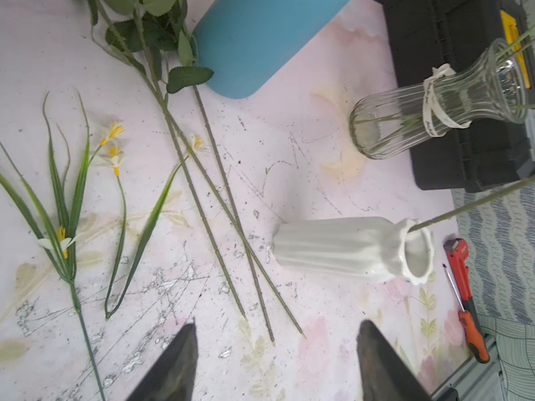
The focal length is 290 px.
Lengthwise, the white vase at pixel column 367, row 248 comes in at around 17.8 centimeters.
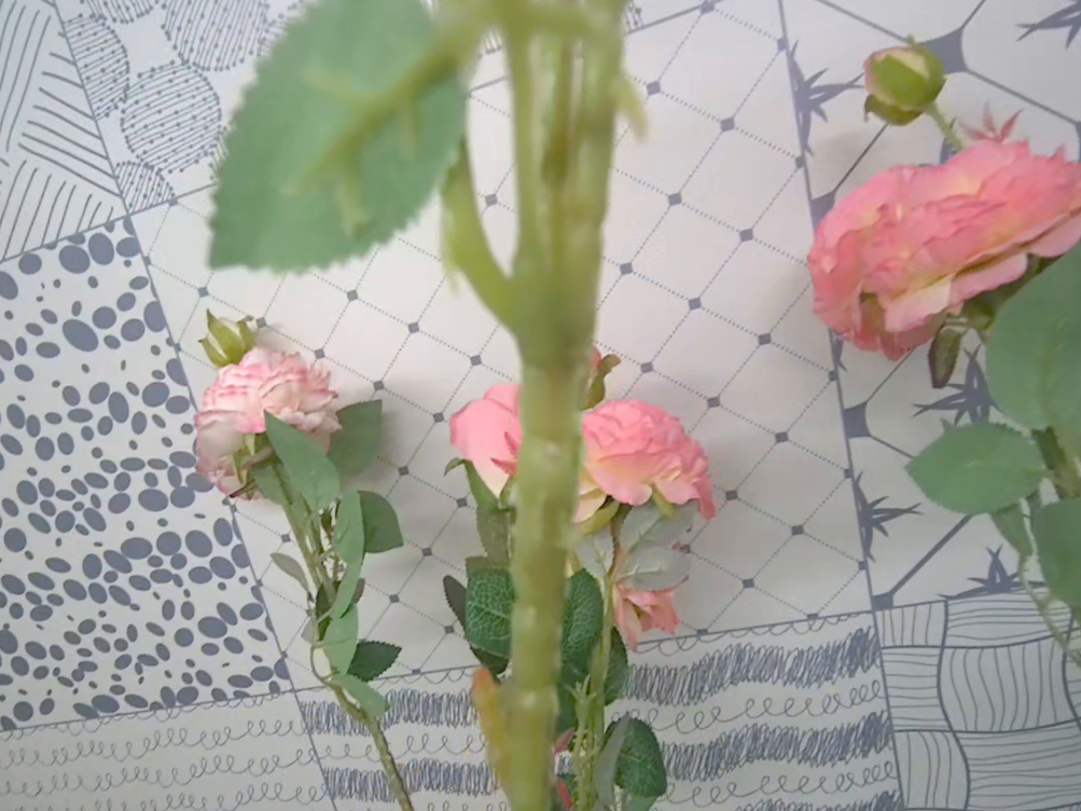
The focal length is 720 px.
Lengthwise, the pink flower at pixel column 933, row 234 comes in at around 10.5 centimeters.
